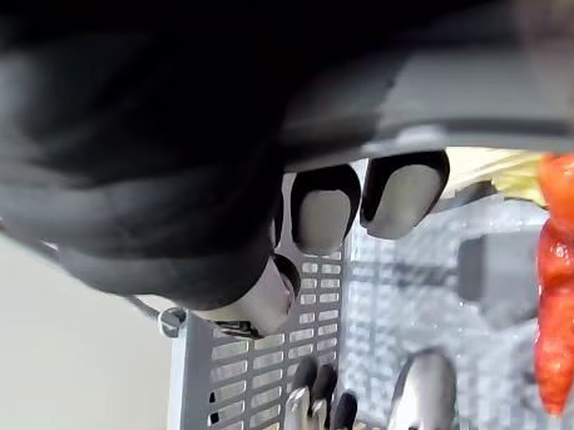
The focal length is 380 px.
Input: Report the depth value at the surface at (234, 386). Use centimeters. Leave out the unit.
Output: 29.1
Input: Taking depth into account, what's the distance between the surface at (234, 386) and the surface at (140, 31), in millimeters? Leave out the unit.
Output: 294
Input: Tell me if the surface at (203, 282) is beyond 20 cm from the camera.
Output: No.
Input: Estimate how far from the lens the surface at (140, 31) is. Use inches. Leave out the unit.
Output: 1.8
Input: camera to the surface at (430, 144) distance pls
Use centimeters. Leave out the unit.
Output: 7.2
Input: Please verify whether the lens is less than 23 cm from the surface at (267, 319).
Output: Yes.
